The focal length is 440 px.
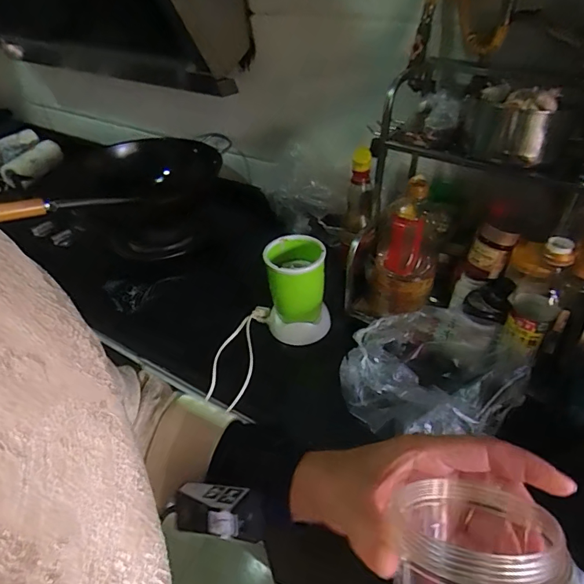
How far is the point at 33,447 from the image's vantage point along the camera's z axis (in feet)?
0.67

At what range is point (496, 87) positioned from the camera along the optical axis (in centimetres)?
60.4

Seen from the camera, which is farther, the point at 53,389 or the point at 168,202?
the point at 168,202

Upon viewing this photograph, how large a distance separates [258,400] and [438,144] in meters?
0.53

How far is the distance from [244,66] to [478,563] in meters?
0.90

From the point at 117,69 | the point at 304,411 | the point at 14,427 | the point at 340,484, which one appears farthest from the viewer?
the point at 117,69

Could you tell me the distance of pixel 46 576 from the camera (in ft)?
0.64

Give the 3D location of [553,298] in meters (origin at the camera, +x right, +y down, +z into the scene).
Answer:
(0.352, 0.009, 0.597)

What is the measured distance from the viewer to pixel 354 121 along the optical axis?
3.635 feet

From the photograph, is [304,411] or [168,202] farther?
[168,202]

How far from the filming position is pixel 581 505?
2.152 feet

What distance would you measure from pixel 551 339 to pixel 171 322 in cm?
67.1

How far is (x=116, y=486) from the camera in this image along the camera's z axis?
9.18 inches

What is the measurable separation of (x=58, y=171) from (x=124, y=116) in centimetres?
24.6

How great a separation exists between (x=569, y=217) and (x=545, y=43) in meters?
0.25

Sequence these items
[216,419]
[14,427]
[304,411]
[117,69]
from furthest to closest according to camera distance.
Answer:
[117,69] → [304,411] → [216,419] → [14,427]

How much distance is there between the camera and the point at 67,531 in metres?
0.21

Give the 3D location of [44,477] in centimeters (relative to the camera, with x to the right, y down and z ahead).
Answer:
(-11.5, 8.6, 20.6)

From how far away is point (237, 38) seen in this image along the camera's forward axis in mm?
813

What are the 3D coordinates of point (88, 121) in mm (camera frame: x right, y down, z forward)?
(-617, -517, 1343)

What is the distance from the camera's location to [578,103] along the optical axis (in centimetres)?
57.5

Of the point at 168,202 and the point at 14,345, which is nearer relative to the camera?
the point at 14,345

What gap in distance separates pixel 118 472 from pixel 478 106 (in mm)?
595
